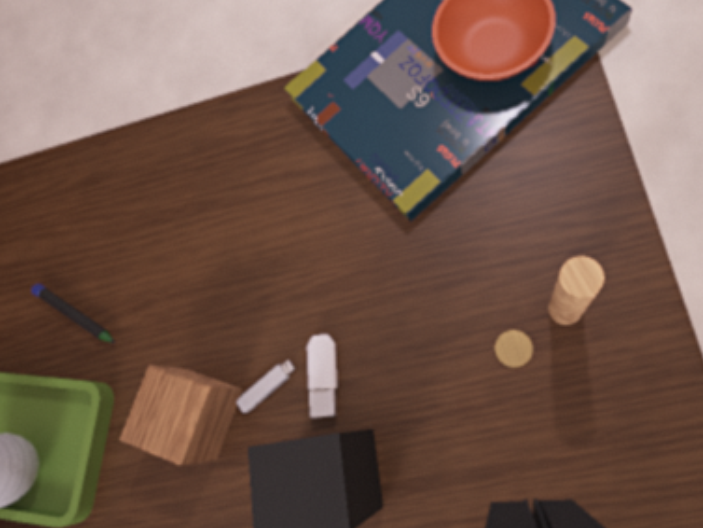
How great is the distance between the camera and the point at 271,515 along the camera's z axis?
29.1cm

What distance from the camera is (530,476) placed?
0.328m

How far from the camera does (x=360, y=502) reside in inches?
11.99

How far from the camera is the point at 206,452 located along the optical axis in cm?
37.1

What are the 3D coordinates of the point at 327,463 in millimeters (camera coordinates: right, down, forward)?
(-12, 107, 290)

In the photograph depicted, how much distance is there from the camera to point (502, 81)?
0.385 meters

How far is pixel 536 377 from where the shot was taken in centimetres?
34.2

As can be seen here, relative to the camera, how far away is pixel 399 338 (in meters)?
0.374

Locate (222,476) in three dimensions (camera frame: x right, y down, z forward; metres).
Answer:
(-0.088, 0.149, 0.385)

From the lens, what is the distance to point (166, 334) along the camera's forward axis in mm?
426

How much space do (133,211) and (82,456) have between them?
18.9cm

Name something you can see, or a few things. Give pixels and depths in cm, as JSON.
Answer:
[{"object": "bowl", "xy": [493, 27], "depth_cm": 39.3}, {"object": "cylinder", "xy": [575, 290], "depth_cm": 26.4}, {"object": "book", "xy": [426, 101], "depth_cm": 39.7}, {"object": "plug", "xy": [265, 387], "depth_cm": 38.6}, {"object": "block", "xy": [314, 486], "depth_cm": 28.9}, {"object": "coin", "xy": [513, 347], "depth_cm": 34.9}]
